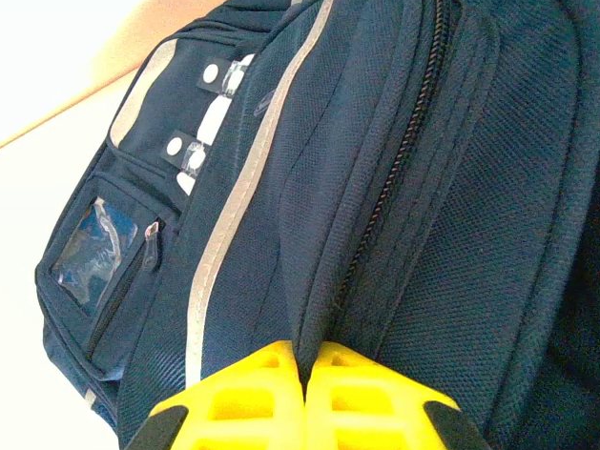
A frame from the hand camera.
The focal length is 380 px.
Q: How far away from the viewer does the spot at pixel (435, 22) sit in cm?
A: That's 8.5cm.
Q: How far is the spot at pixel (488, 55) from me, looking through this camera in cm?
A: Roughly 8.6cm from the viewpoint.
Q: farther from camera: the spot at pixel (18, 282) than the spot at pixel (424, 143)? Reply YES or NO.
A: YES
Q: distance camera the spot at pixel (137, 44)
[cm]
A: That's 40.5cm.
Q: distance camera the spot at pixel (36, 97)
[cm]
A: That's 41.7cm.
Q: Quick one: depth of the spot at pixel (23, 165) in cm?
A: 43.6cm.
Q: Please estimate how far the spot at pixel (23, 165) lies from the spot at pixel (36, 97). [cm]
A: It comes to 8.1cm.
